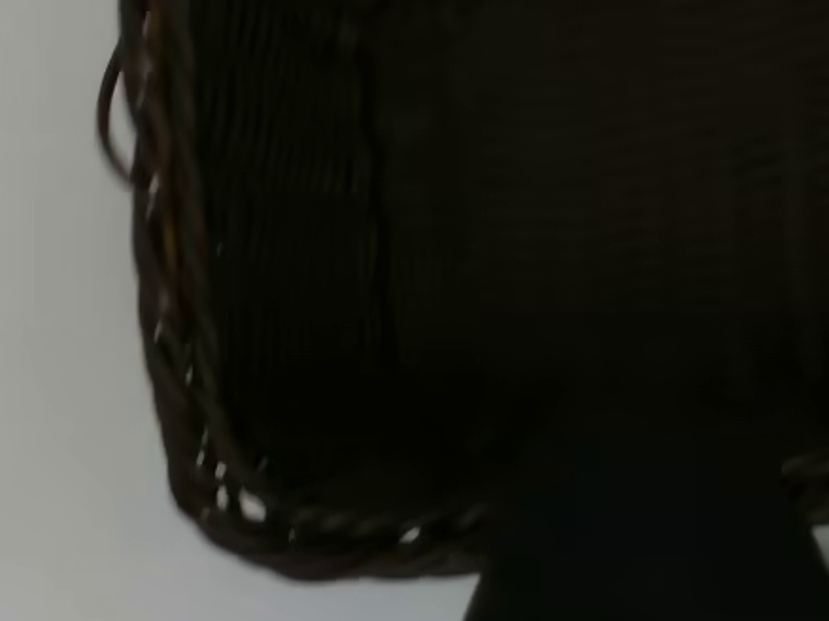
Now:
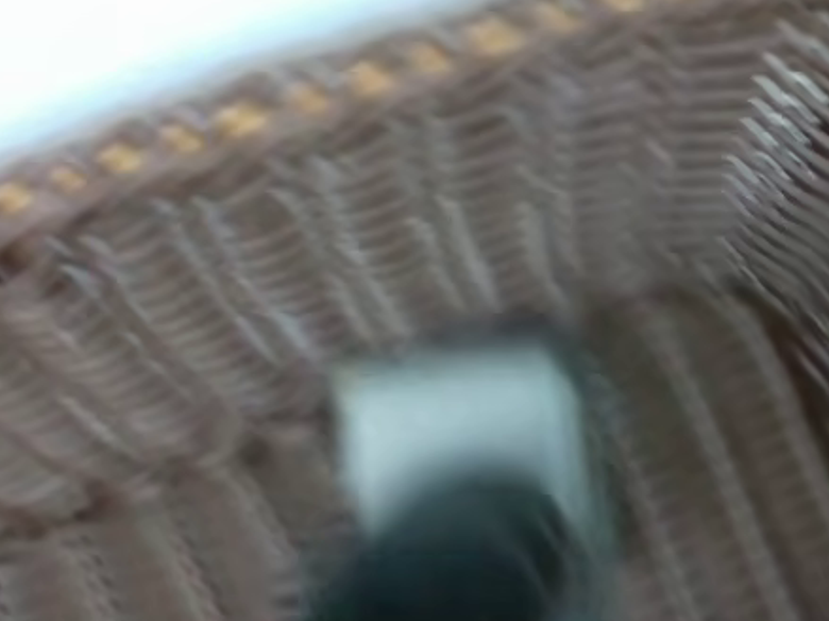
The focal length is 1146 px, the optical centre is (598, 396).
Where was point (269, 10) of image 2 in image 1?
out of view
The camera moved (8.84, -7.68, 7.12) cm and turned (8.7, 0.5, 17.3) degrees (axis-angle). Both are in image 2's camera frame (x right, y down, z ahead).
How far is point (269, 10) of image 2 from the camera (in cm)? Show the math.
In image 1: out of view, so can't triangulate
Depth by eye ≈ 30.2 cm
